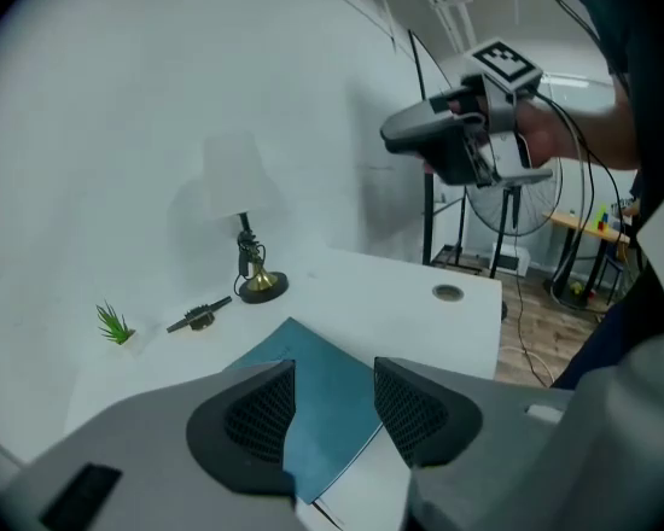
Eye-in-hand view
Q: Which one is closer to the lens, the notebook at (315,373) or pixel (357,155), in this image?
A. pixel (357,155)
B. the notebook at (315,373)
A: B
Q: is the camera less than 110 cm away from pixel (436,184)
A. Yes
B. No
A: A
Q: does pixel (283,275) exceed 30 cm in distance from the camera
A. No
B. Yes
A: B
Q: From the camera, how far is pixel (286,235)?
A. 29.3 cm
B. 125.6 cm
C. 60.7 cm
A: C
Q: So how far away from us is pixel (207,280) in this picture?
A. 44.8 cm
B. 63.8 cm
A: A
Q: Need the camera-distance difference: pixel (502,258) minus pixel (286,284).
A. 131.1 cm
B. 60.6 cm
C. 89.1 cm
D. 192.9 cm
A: C
